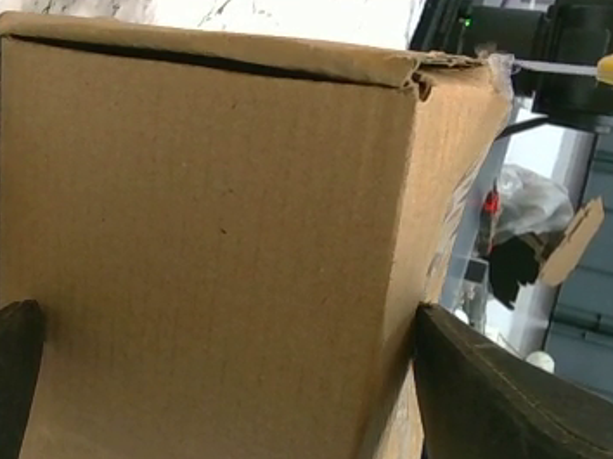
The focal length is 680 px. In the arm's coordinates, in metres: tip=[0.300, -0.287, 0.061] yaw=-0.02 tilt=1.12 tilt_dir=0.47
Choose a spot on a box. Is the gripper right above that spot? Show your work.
Box: at (231, 206)
Going straight down, the gripper lands at: (48, 265)
Error right in the picture ≈ -0.017 m (measured in the arm's xy plane; from this camera angle, the point appears right of the landing spot)
Error up in the picture ≈ 0.036 m
Picture right, in the arm's axes = (cos(yaw), sin(yaw)) = (cos(-0.02), sin(-0.02)) = (1.000, -0.020)
Picture up, in the arm's axes = (-sin(yaw), cos(yaw)) = (0.020, 1.000)
Move = error right * picture right + error up * picture up = -0.017 * (1.000, -0.020) + 0.036 * (0.020, 1.000) = (-0.016, 0.036) m
New position = tip + move = (0.300, -0.287) + (-0.016, 0.036) = (0.284, -0.251) m
Distance to move = sqrt((-0.016)^2 + 0.036^2) = 0.039 m
Lined up (within 0.02 m)? 0.039 >= 0.02, so no
